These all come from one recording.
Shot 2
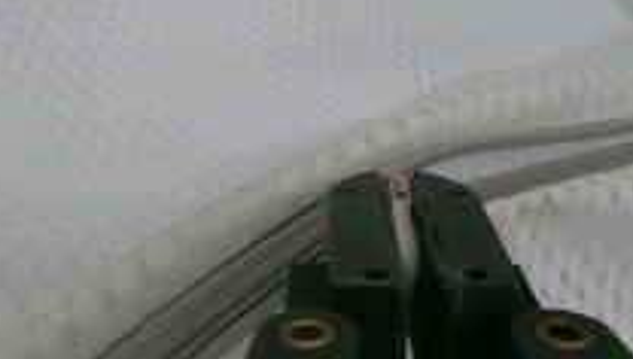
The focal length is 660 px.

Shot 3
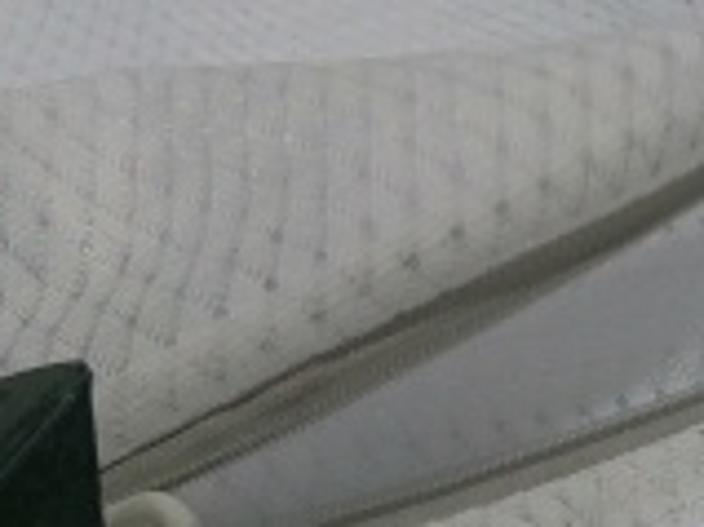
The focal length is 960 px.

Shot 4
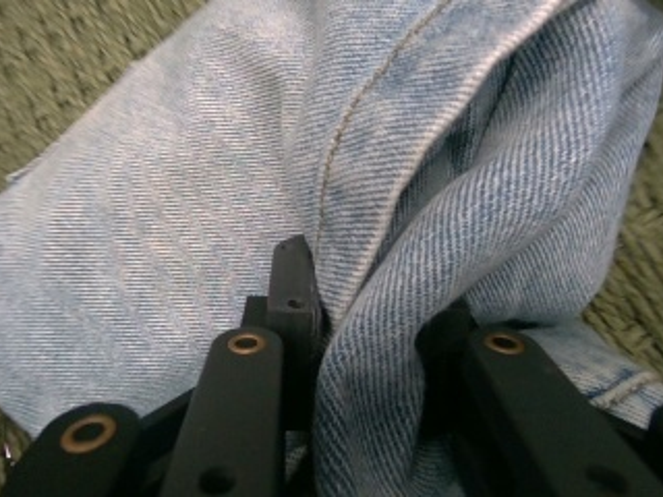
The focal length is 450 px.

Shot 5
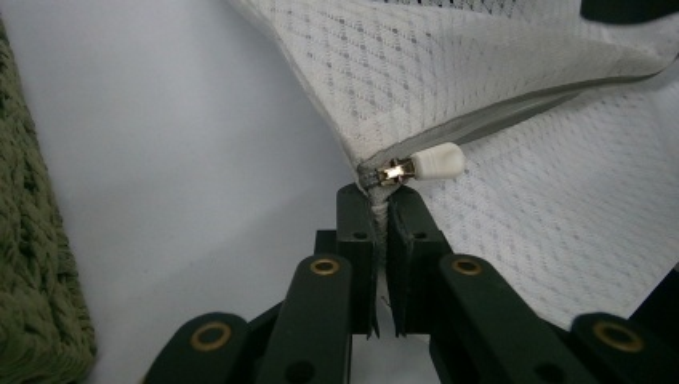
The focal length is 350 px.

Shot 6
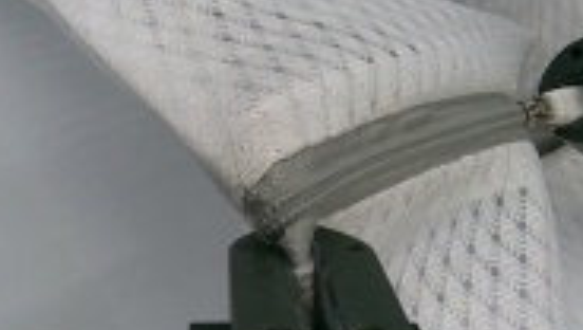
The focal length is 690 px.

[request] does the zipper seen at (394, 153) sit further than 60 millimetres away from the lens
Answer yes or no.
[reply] yes
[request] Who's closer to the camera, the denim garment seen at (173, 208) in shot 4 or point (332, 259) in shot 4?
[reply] point (332, 259) in shot 4
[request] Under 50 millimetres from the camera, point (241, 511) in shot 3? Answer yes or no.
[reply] no
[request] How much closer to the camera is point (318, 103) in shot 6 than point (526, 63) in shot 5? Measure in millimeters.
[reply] 20 millimetres
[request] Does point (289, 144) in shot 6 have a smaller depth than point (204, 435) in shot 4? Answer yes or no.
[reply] no
